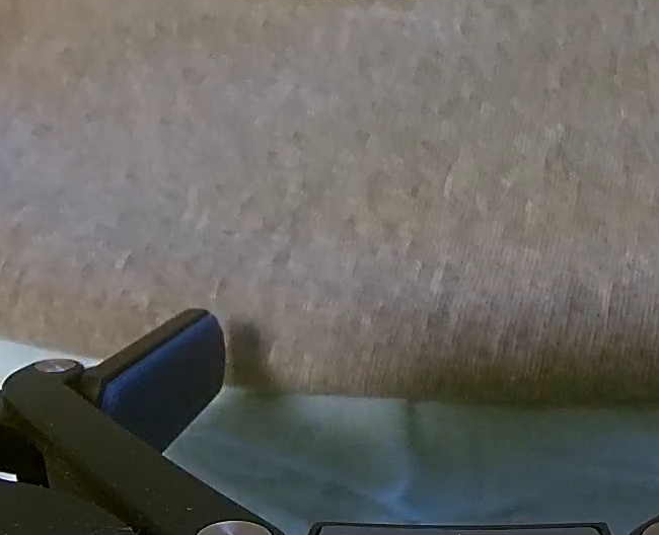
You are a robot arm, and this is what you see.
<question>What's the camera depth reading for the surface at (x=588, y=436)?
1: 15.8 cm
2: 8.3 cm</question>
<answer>1</answer>
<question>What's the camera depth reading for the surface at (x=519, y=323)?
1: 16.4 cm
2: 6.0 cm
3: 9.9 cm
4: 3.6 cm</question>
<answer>1</answer>
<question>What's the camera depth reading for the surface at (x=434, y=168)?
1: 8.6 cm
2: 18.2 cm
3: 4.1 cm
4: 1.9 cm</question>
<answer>2</answer>
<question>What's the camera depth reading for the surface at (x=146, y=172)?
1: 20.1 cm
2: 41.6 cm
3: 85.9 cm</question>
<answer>1</answer>
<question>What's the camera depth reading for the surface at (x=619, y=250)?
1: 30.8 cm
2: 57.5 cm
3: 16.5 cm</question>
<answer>3</answer>
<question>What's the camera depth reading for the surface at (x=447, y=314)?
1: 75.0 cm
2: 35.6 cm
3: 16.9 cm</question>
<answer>3</answer>
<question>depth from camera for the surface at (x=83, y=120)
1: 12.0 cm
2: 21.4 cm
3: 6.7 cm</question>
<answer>2</answer>
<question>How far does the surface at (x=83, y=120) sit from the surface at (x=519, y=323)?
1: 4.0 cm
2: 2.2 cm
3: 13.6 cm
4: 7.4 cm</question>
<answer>3</answer>
